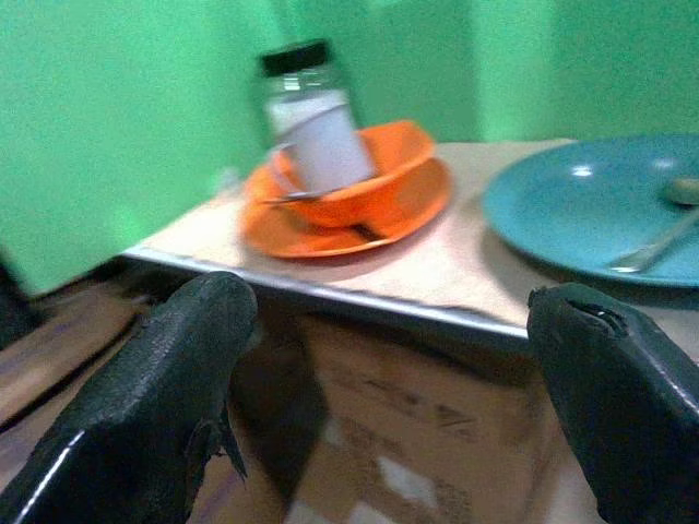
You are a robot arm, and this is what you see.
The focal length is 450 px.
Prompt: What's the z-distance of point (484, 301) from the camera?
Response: 0.281 m

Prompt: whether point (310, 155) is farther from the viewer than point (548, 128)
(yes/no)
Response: no

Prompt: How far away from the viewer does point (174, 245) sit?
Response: 0.473 m

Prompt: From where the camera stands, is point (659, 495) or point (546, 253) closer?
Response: point (659, 495)

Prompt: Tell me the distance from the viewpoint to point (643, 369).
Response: 0.063 m

